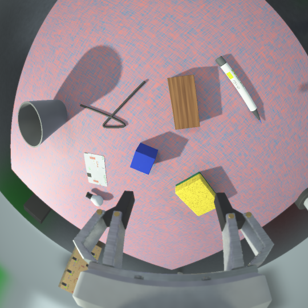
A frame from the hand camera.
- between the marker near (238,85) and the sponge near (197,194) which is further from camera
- I think the sponge.
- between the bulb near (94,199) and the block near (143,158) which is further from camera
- I think the bulb.
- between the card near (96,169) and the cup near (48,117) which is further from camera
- I think the card.
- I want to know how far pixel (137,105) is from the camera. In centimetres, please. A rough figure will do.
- Looks like 25 centimetres.
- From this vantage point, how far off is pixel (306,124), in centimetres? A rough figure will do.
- About 20 centimetres from the camera.
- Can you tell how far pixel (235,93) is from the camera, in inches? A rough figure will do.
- About 8 inches from the camera.
